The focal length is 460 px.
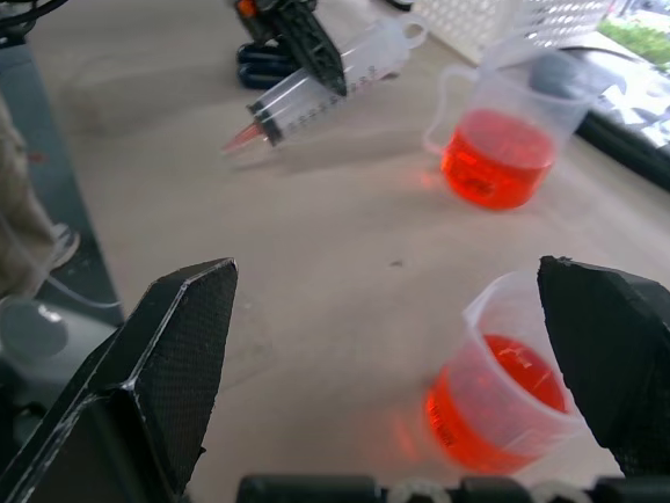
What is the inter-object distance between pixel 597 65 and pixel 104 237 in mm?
585

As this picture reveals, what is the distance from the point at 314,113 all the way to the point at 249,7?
8.9cm

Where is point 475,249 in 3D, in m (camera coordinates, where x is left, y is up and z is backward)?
(-0.106, 0.001, -0.341)

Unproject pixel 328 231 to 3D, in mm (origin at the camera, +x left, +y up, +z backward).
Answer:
(4, 14, -335)

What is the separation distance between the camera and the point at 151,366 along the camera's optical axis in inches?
2.45

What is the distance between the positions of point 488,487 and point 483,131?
0.326 metres

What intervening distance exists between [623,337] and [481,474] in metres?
0.196

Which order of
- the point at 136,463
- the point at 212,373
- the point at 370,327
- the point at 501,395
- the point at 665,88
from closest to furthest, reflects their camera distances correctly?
the point at 136,463 → the point at 212,373 → the point at 501,395 → the point at 370,327 → the point at 665,88

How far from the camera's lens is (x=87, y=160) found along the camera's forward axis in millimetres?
368

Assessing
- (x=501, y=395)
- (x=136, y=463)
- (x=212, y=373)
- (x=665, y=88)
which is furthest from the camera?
(x=665, y=88)

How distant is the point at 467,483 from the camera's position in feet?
0.180

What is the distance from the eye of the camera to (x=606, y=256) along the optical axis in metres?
0.354

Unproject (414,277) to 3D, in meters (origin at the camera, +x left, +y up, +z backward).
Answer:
(-0.055, -0.018, -0.317)

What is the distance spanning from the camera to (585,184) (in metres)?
0.417

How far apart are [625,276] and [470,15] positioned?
1.670 feet

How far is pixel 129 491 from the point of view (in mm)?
64

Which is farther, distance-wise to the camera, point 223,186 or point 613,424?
point 223,186

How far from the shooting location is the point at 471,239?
0.348m

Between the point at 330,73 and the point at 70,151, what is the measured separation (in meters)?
0.222

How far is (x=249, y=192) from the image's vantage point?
349 mm

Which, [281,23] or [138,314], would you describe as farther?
[281,23]

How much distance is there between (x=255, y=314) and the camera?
28.3 centimetres

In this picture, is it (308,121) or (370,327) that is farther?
(308,121)
